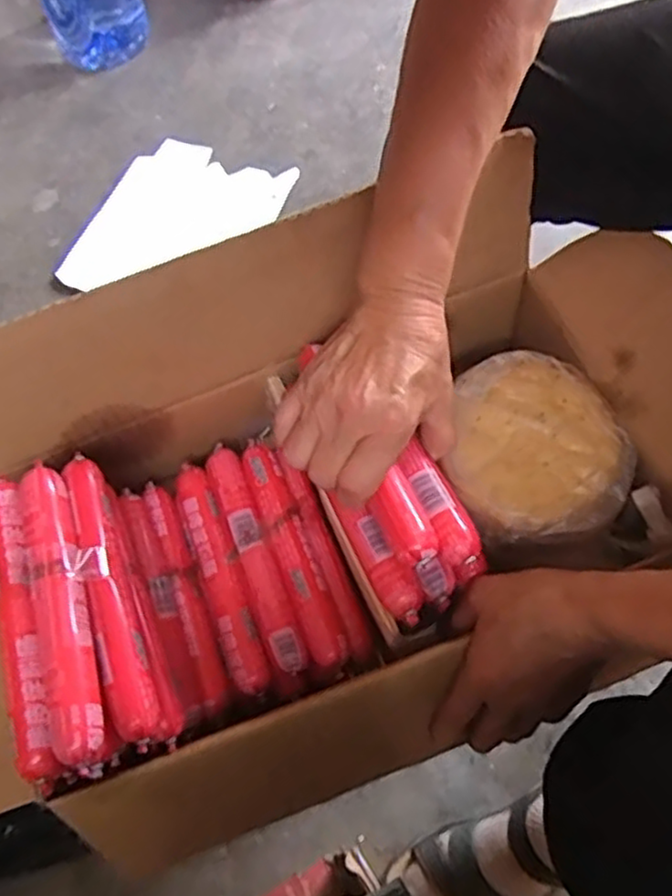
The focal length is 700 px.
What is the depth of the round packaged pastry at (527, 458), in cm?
45.8
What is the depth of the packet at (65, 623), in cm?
37.9
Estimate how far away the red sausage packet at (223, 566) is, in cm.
48.7
